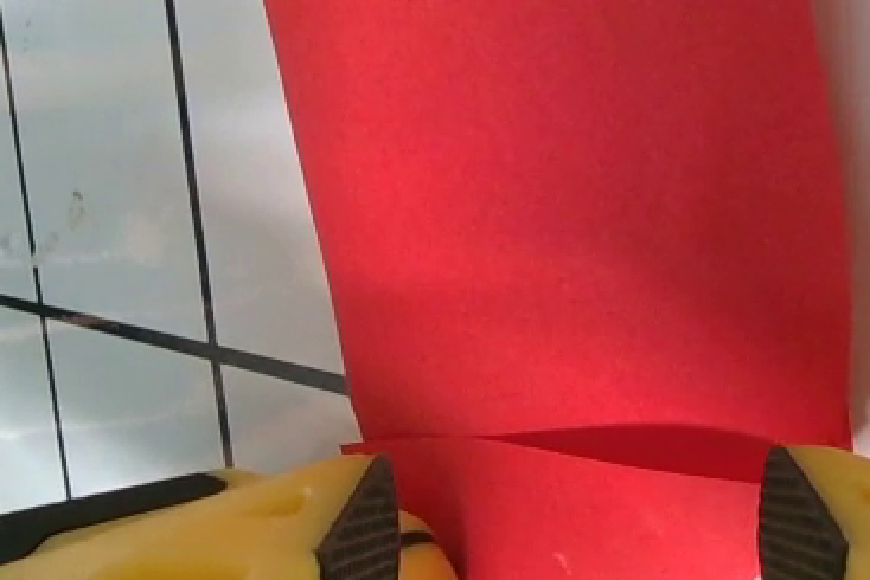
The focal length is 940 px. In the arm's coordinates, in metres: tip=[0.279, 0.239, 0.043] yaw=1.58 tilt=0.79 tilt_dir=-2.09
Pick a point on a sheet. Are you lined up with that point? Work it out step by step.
Sheet: at (536, 98)
Where the gripper would land if lowered straight down: (734, 414)
Offset right in the image: about -0.030 m
Offset up in the image: about 0.039 m
Image right, in the arm's axes = (cos(yaw), sin(yaw)) = (cos(1.58), sin(1.58)) = (-0.009, 1.000)
Image up, in the arm's axes = (-sin(yaw), cos(yaw)) = (-1.000, -0.009)
Move = offset right * image right + offset up * image up = -0.030 * (-0.009, 1.000) + 0.039 * (-1.000, -0.009) = (-0.039, -0.030) m
New position = tip + move = (0.279, 0.239) + (-0.039, -0.030) = (0.240, 0.209) m
Length of the move = sqrt((-0.039)^2 + (-0.030)^2) = 0.049 m
Lined up (within 0.02 m)? 0.049 >= 0.02, so no
